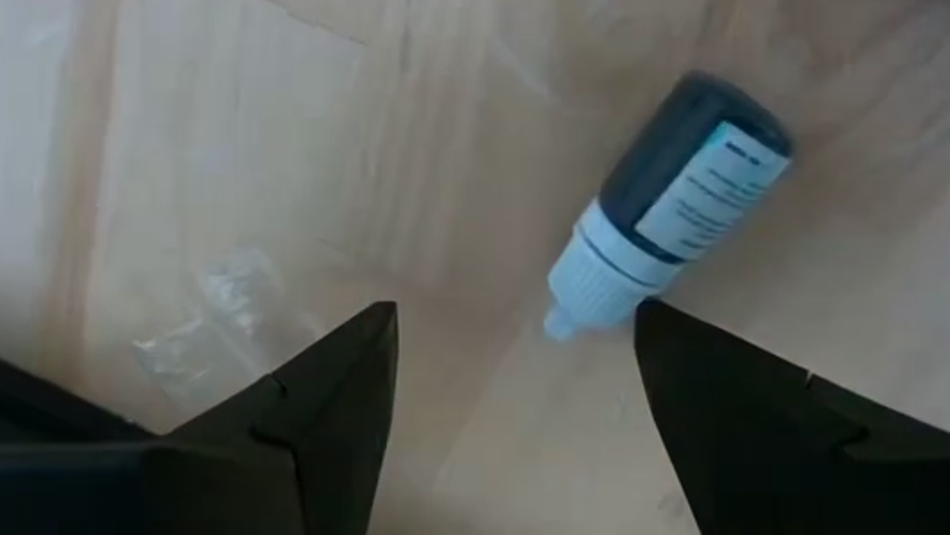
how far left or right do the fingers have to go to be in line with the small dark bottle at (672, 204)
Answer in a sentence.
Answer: The side offset from the fingertips to the small dark bottle at (672, 204) works out to 0.9 inches to the right.
